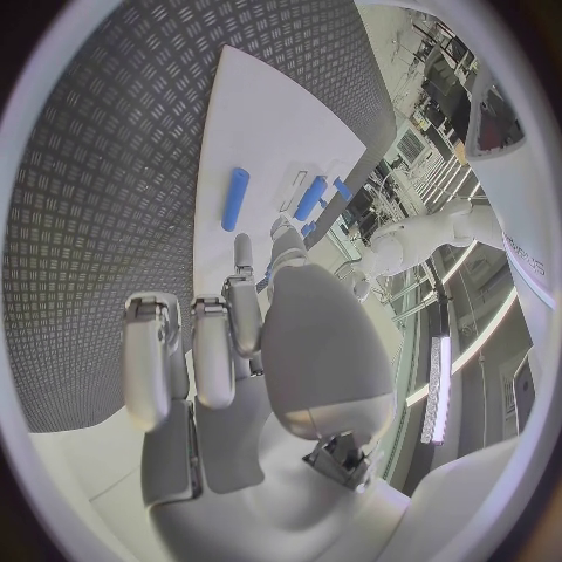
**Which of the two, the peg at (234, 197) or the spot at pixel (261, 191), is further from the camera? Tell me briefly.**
The more distant is the spot at pixel (261, 191).

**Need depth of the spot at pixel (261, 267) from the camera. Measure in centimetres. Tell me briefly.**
Estimated at 37.7 cm.

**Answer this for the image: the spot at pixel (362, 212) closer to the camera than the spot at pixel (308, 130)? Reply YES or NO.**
NO

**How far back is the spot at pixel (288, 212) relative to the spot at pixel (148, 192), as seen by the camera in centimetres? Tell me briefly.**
Estimated 15.3 cm.

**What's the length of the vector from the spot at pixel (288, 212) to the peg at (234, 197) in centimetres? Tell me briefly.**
I get 12.3 cm.

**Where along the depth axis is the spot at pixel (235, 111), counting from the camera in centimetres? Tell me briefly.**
I'd say 8.2 cm.

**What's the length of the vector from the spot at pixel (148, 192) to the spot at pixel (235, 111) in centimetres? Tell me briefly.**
~7.4 cm

